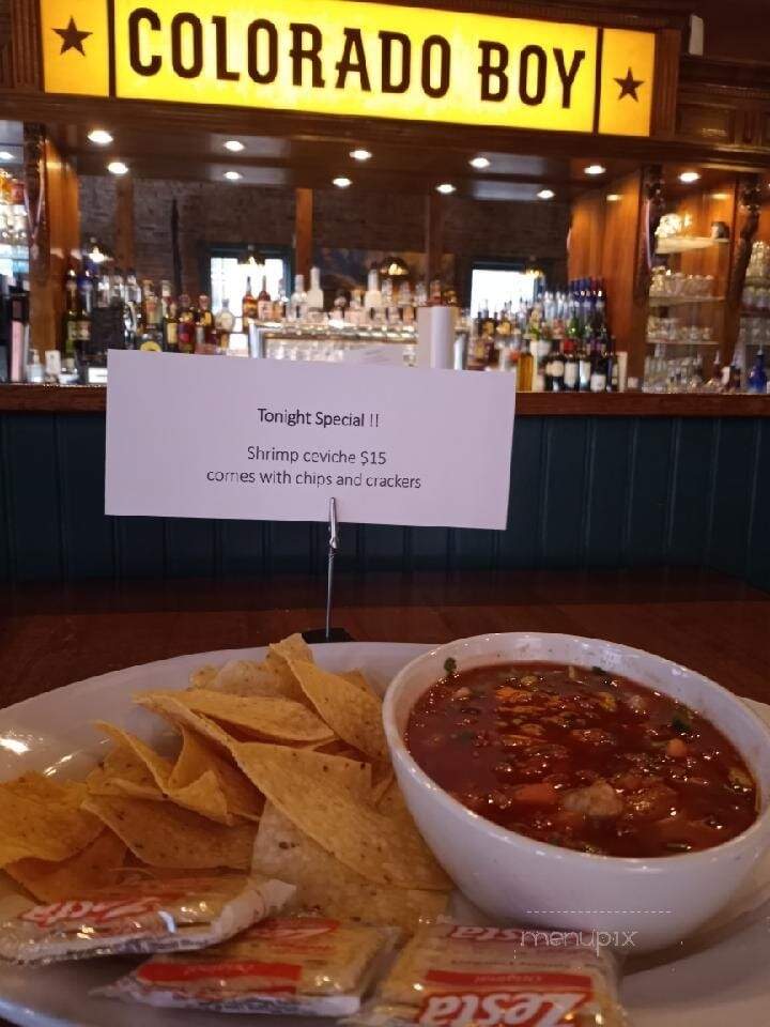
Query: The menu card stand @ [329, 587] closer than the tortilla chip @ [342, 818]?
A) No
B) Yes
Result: A
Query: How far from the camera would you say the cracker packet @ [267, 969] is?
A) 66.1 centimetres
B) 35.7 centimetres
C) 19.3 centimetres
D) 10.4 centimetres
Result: B
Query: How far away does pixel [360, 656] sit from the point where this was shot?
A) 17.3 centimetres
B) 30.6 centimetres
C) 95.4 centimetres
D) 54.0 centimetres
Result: D
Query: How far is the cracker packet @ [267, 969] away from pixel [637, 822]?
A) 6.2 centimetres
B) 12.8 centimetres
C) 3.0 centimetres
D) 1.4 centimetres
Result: B
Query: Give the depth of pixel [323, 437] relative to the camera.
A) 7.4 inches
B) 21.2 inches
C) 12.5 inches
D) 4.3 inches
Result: B
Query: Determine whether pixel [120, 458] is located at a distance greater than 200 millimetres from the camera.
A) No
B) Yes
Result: B
